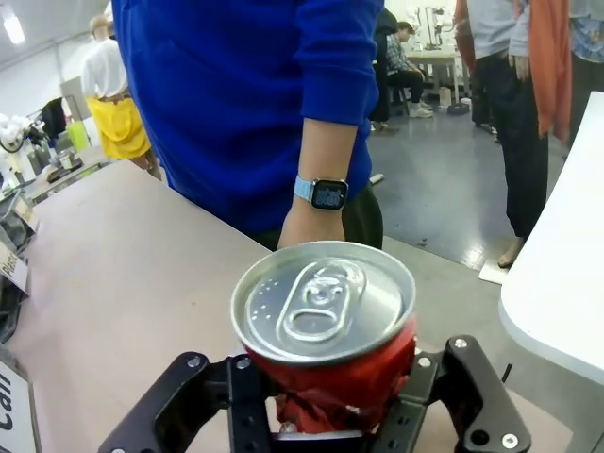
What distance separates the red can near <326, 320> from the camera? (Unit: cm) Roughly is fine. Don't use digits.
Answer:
Nine centimetres
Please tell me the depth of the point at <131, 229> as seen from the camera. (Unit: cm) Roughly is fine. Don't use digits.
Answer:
Forty-nine centimetres
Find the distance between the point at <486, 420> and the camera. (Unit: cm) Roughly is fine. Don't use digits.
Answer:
Seven centimetres
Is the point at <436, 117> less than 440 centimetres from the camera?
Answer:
Yes
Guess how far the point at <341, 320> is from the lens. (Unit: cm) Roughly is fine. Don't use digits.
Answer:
Nine centimetres
